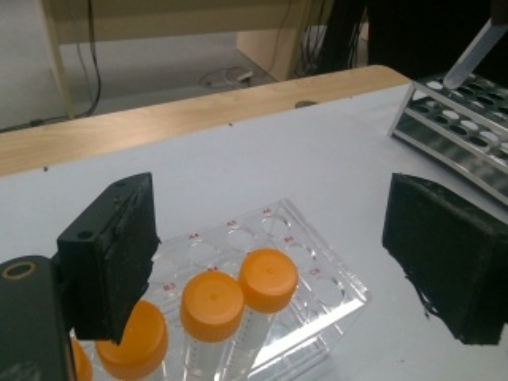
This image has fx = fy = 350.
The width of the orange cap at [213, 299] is 2 cm.
